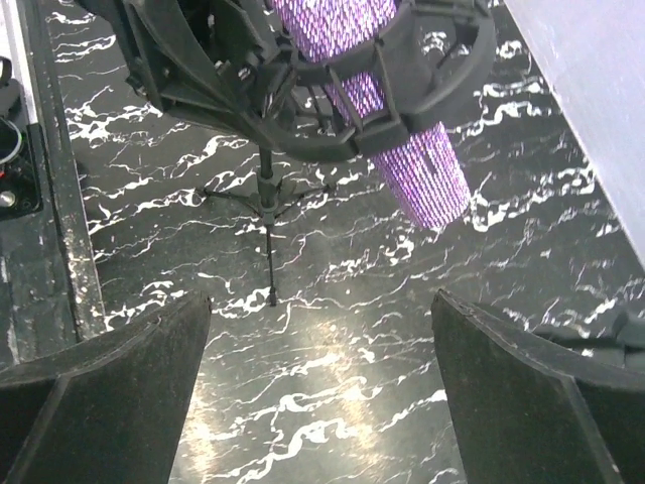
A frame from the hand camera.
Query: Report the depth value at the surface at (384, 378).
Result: approximately 48.0cm
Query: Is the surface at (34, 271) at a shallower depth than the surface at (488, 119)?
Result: yes
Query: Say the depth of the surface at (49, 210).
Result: approximately 50.0cm
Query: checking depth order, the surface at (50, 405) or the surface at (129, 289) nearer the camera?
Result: the surface at (50, 405)
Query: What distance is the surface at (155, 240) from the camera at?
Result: approximately 49.8cm
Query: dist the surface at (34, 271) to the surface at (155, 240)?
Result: approximately 14.7cm
